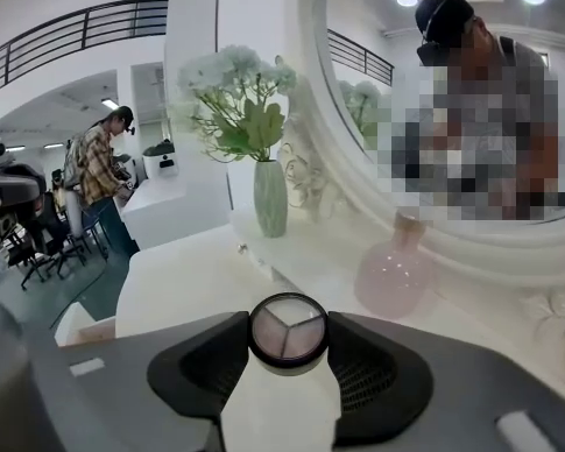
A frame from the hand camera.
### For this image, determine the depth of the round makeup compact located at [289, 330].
Looks like 9.1 centimetres.

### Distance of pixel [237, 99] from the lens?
Looks like 19.9 centimetres.

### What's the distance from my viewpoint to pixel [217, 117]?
20.1 centimetres.

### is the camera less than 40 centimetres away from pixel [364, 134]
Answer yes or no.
yes

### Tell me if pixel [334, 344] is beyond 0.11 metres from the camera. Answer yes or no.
no

